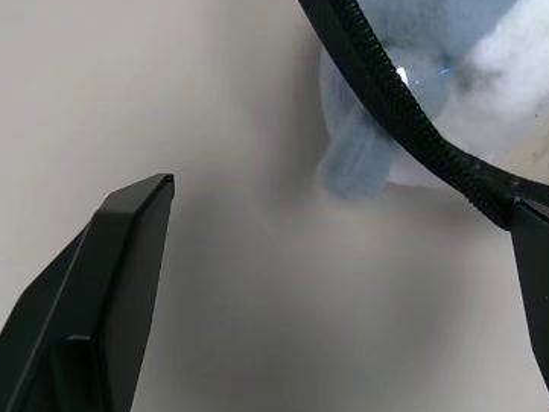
Not the pixel distance, the real one: how far is point x=130, y=283 from point x=69, y=341? Round it. Use a full sentence. Answer: Point x=130, y=283 and point x=69, y=341 are 2 centimetres apart.
How far into the scene is point x=364, y=60, counting from the camera? Round it. Use a full sentence. Answer: The range from the camera to point x=364, y=60 is 11 centimetres.
i need the depth for point x=38, y=402
Round it. Use a full sentence. Answer: The range from the camera to point x=38, y=402 is 8 centimetres.
Point x=309, y=181 is how far from point x=38, y=402? Round it. Use a full sentence. Answer: The Euclidean distance from point x=38, y=402 to point x=309, y=181 measures 13 centimetres.
How far into the scene is point x=130, y=283, counting from the camera? Round it. Use a full sentence. Answer: The distance from the camera to point x=130, y=283 comes out to 10 centimetres.
What's the range from the camera to point x=309, y=181? Round it. Use a full sentence. Answer: The camera sees point x=309, y=181 at a depth of 19 centimetres.
Measure the straight-line distance from point x=119, y=257 to point x=364, y=60. Round it. Use a full sentence. Answer: The distance of point x=119, y=257 from point x=364, y=60 is about 6 centimetres.
does point x=119, y=257 sit further than 4 centimetres away from the lens
Yes or no? Answer: yes
